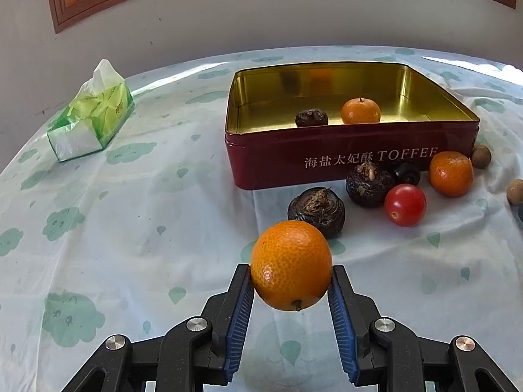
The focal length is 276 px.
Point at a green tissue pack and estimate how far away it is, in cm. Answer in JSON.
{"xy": [93, 114], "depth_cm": 28.0}
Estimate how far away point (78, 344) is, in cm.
12.3
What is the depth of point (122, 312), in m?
0.145
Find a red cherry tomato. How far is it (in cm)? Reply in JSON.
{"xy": [406, 205], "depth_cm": 17.4}
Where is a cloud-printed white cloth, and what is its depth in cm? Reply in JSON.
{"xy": [87, 256], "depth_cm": 17.8}
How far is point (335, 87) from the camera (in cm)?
34.8
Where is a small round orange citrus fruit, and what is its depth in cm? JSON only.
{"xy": [291, 265], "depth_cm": 10.1}
